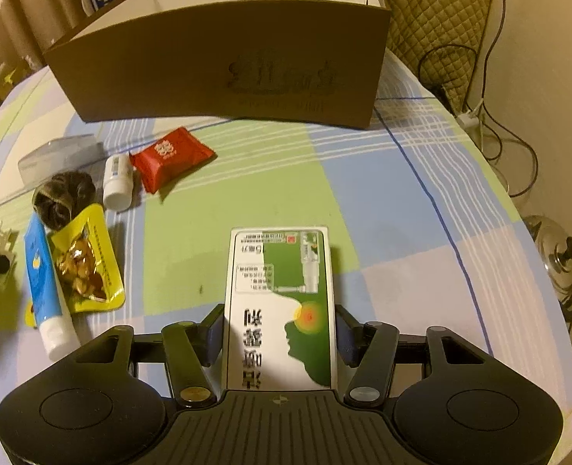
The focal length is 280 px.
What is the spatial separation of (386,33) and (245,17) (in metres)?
0.100

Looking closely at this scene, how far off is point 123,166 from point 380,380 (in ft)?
0.790

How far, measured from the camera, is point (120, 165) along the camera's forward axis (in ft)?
0.700

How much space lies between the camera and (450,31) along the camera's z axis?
519 millimetres

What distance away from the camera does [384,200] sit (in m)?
0.210

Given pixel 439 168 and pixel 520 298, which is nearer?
pixel 520 298

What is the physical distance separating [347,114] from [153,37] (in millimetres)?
182

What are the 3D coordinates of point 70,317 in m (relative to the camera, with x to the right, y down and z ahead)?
(-0.151, 0.058, 0.156)

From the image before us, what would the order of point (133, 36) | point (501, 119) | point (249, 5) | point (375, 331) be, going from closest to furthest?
point (375, 331), point (249, 5), point (133, 36), point (501, 119)

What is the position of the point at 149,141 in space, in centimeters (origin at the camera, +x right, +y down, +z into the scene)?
(-13.5, -9.2, 25.7)

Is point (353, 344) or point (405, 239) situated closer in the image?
point (353, 344)

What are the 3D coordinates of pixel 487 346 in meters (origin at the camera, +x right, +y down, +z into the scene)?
(0.137, 0.075, 0.149)

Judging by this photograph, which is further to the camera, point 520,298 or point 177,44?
point 177,44

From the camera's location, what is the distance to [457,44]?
21.53 inches

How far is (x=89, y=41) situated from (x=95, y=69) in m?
0.037

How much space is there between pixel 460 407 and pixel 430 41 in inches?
31.85

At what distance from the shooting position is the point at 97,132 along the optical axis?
0.901 ft

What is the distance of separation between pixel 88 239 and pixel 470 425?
0.235 m

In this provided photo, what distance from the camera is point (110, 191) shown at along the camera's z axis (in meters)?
0.200

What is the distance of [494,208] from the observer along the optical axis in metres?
0.201

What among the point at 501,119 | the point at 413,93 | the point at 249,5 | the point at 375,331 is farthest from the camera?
the point at 501,119

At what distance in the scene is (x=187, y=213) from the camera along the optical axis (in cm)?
21.3

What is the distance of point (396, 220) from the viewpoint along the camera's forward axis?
0.200m
